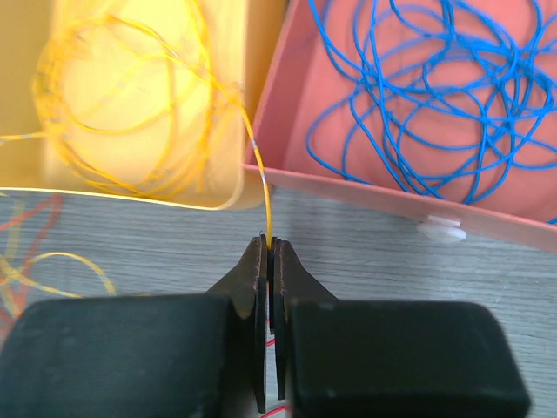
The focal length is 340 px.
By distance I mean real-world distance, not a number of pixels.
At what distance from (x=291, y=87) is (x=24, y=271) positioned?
0.237m

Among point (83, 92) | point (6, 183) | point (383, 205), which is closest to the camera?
point (383, 205)

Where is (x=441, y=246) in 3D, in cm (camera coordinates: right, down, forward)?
(9.0, 2.1, 18.8)

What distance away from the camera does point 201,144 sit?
8.78 inches

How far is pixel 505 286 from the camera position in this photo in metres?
0.179

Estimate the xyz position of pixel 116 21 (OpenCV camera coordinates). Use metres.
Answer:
(-0.119, -0.136, 0.245)

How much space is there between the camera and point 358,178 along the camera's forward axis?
0.198 meters

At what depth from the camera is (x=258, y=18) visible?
0.554ft

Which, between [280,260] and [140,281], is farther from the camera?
[140,281]

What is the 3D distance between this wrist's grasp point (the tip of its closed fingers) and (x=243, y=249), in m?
0.069

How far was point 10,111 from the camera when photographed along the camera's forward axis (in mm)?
225

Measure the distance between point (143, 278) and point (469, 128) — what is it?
0.222 meters

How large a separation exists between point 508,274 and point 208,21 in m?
0.238

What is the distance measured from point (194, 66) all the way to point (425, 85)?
146mm

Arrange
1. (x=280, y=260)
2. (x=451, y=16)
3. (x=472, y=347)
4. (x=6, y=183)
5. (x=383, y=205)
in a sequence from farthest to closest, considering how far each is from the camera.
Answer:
1. (x=6, y=183)
2. (x=451, y=16)
3. (x=383, y=205)
4. (x=280, y=260)
5. (x=472, y=347)

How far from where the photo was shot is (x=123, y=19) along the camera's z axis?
0.243 m

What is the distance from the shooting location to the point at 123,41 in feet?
0.796

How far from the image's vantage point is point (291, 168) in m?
0.211

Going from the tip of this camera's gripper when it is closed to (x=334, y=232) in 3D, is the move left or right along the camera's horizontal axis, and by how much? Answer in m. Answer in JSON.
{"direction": "right", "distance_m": 0.035}

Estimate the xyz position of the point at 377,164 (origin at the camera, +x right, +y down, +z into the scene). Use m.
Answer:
(0.057, -0.026, 0.199)

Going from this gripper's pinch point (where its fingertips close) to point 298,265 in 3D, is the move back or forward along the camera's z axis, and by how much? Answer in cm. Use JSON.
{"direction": "back", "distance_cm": 3.8}

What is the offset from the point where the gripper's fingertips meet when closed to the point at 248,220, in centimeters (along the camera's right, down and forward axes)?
(-1.7, -1.0, 6.6)

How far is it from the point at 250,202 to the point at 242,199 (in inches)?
0.75

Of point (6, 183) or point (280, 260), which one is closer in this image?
point (280, 260)

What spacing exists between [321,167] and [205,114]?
0.084m

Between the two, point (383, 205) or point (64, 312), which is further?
point (383, 205)

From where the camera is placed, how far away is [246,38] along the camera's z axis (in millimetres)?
156
